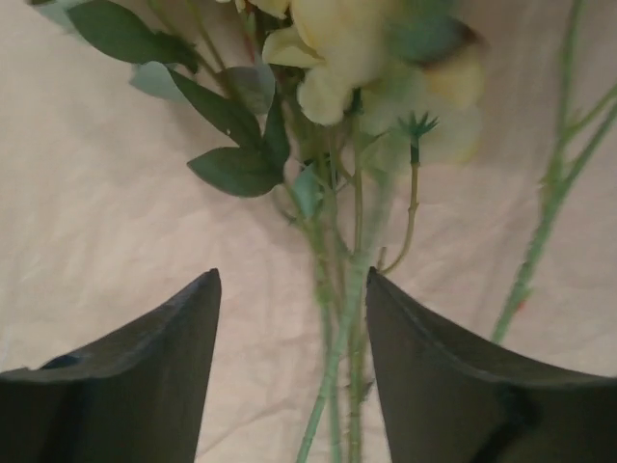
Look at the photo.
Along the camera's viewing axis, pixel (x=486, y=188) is 198mm out.
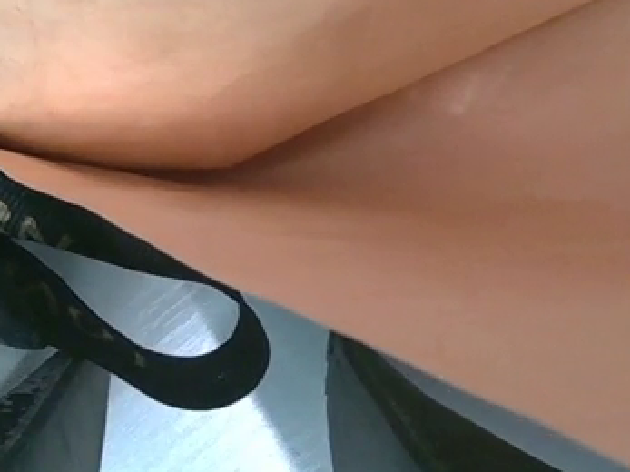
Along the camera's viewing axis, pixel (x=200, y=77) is 90mm out.
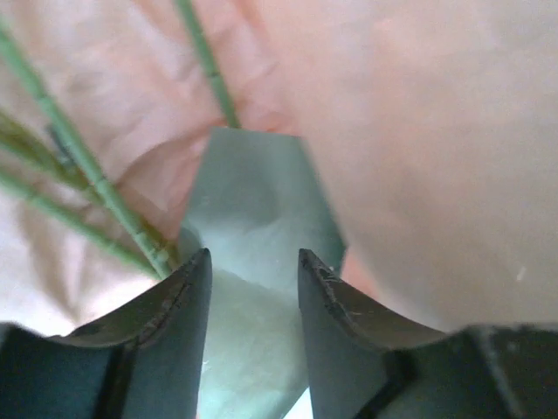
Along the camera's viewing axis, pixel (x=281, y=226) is 161mm out.
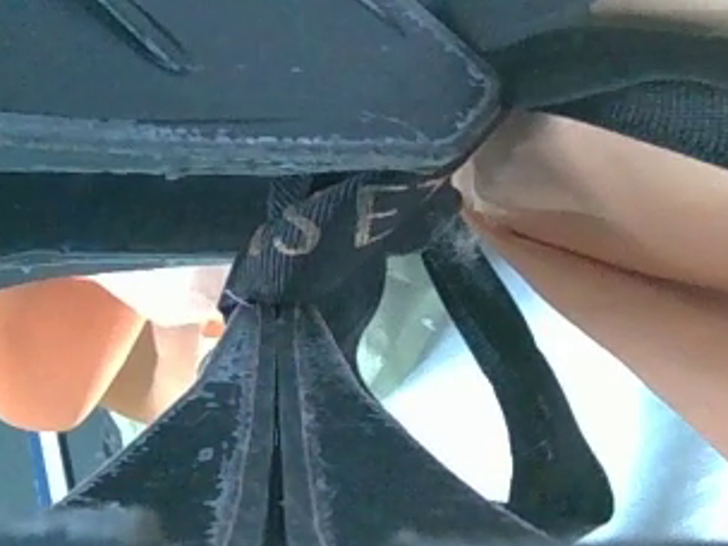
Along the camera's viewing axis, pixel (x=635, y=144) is 128mm out.
